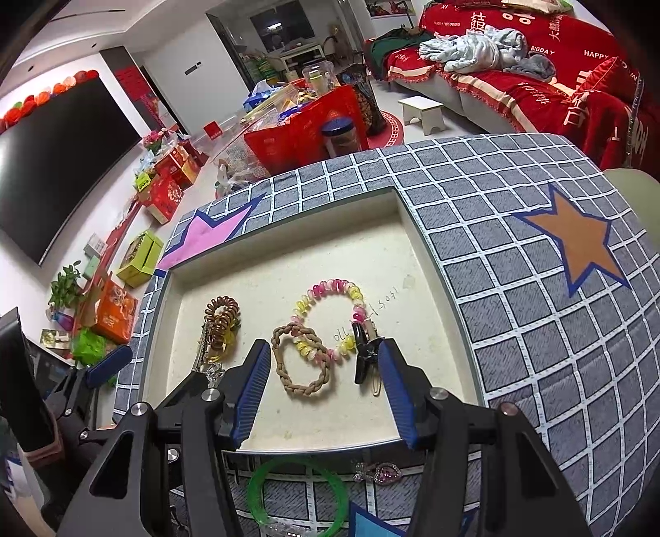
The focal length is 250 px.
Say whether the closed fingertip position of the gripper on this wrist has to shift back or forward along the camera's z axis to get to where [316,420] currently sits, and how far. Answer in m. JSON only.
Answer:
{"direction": "forward", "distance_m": 0.035}

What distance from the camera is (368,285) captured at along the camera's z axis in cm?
21.3

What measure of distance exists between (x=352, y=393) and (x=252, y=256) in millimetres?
182

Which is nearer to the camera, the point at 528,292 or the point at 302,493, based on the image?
the point at 302,493

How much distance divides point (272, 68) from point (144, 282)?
518.3 centimetres

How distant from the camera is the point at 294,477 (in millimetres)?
145

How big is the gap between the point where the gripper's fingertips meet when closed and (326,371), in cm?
5.0

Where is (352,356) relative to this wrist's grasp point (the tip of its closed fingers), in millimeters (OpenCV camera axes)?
(21, 18, 53)

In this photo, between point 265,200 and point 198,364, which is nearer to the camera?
point 198,364

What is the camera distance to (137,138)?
1.869 m

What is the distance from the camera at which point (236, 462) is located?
0.528ft

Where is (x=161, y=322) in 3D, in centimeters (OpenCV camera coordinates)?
(-19.0, 4.7, 25.3)

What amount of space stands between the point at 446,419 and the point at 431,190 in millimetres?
256

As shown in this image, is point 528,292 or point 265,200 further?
point 265,200

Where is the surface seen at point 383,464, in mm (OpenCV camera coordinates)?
(38, 116, 128)

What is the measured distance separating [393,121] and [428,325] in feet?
2.970

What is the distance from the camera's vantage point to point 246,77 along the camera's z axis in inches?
133.58

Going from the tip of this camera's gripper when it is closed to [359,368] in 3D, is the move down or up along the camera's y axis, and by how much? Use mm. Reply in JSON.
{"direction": "down", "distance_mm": 21}

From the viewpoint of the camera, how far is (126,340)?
116.3 centimetres

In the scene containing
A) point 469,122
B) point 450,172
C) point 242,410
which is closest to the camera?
point 242,410

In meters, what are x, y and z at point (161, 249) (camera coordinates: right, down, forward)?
(-1.200, -0.247, 1.599)

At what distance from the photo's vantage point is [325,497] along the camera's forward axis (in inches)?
5.12

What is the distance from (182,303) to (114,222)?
224.1cm

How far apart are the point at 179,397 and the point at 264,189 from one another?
33.0cm

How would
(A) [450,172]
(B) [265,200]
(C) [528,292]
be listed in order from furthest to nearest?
(B) [265,200]
(A) [450,172]
(C) [528,292]

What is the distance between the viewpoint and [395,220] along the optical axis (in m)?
0.242

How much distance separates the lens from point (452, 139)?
0.294 metres
